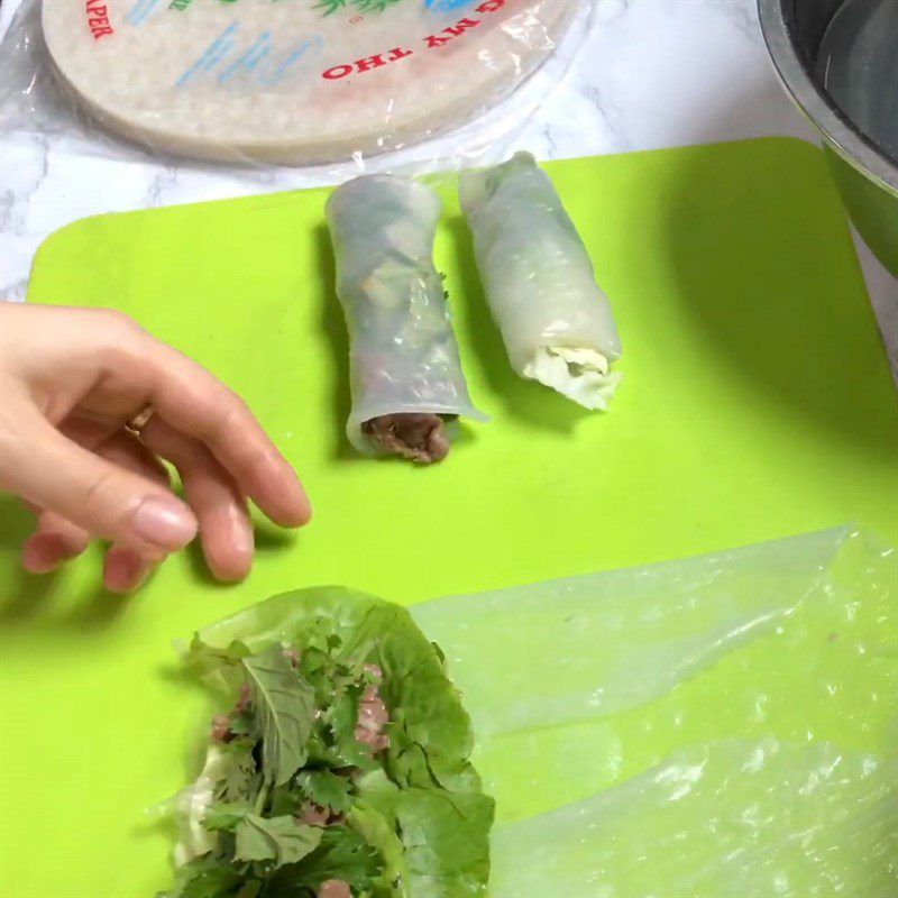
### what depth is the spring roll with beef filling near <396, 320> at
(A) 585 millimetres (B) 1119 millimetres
A

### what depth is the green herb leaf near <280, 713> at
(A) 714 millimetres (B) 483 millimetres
B

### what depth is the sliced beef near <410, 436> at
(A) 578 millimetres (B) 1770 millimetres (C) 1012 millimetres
A

